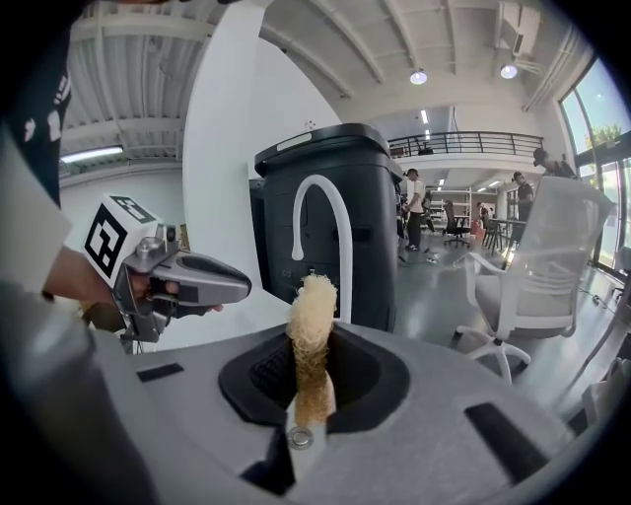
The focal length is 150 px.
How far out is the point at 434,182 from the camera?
14.827 ft

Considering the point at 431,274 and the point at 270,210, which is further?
the point at 431,274

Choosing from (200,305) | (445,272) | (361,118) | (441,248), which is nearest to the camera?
(200,305)

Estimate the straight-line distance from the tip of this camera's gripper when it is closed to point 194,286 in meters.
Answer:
0.118

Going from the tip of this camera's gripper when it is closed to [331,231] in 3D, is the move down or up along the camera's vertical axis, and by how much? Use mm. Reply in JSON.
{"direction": "up", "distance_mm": 100}

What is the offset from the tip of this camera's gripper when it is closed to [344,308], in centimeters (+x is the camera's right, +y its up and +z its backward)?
(4.3, -3.5, -9.2)

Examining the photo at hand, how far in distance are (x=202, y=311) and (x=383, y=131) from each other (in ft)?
22.315

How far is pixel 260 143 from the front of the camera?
1297mm

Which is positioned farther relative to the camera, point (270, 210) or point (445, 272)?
point (445, 272)

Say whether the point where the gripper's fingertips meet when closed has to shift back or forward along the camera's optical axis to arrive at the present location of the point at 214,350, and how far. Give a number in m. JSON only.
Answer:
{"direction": "back", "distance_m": 0.055}

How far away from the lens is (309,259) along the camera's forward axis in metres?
0.537

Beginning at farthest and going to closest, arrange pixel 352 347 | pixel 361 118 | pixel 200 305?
pixel 361 118, pixel 200 305, pixel 352 347

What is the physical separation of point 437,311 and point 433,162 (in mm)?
5195

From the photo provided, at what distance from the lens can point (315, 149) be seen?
0.419 meters

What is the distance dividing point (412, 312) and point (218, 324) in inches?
67.45

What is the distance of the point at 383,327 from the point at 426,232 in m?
4.575

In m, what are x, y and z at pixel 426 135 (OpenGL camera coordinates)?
(3.846, 3.947, -3.862)

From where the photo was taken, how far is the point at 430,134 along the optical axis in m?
3.773

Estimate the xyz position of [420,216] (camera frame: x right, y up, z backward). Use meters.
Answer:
(2.279, 0.657, -2.918)

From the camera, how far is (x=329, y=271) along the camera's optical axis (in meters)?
0.509

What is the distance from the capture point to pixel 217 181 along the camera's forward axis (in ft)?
1.462

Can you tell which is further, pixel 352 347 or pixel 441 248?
pixel 441 248

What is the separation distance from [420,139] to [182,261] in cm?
671.0

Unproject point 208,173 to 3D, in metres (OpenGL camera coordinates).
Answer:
(-0.385, 0.253, -0.415)

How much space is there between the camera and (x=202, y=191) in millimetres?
412

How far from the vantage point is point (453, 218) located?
3.124m

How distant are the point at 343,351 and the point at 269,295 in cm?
48.5
